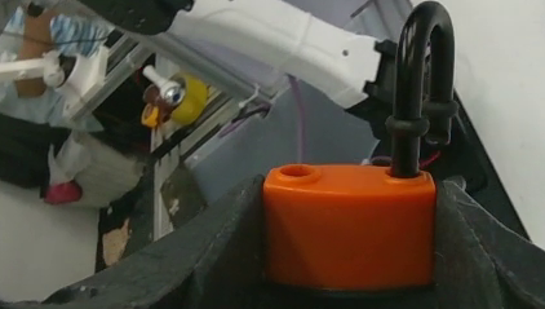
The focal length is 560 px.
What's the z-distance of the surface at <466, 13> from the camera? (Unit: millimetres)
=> 692 mm.
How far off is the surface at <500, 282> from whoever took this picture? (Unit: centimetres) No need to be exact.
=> 8 cm.
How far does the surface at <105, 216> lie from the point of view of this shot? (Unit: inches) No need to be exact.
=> 113 in.
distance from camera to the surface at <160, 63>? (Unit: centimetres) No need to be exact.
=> 121 cm.
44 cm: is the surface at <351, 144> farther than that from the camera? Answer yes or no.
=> Yes.
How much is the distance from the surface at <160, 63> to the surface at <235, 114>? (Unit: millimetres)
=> 312 mm.
